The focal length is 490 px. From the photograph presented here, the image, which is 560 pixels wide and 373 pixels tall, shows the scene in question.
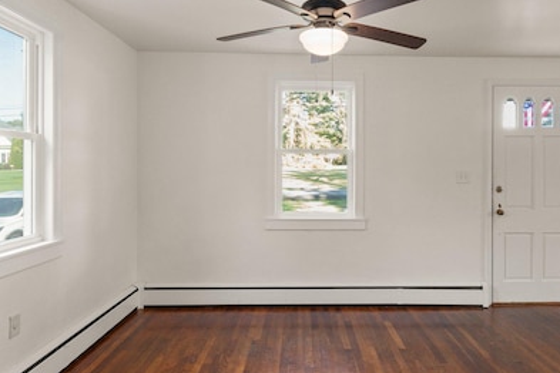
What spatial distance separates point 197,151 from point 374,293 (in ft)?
7.25

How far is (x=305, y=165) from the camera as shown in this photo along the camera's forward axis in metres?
4.86

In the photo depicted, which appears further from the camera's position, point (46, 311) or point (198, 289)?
point (198, 289)

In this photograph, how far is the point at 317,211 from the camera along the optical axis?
16.0 feet

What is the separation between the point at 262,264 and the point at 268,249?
15 centimetres

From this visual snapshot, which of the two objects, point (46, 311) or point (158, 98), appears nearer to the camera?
point (46, 311)

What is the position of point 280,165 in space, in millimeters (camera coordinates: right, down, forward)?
(9, -211, 4817)

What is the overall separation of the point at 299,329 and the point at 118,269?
5.52 feet

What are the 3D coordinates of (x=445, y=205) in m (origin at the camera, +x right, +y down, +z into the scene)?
(1.64, 0.19, 4.72)

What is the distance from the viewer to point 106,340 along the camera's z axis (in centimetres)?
399

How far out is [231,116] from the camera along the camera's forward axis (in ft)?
15.6

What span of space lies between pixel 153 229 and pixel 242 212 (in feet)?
2.87

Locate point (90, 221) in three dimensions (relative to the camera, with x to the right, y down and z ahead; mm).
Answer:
(-1436, 257, 3868)

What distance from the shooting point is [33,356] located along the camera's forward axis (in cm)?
309

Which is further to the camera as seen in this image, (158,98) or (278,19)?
(158,98)

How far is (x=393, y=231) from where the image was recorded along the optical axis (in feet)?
15.6

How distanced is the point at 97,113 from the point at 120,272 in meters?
1.46

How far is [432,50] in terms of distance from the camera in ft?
14.3

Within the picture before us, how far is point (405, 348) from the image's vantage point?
367 centimetres

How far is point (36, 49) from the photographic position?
3178mm

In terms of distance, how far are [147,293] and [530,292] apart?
3.76 meters
